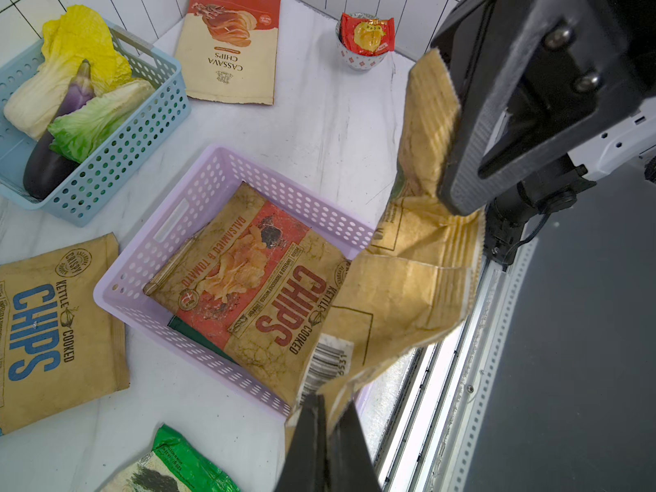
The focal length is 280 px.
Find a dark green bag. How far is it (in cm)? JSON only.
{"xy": [198, 340], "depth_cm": 38.2}
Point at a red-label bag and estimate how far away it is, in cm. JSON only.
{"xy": [257, 277], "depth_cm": 39.6}
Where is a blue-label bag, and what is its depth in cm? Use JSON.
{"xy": [11, 332], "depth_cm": 35.3}
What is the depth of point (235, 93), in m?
0.52
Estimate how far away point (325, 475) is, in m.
0.07
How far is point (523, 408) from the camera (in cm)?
40.7
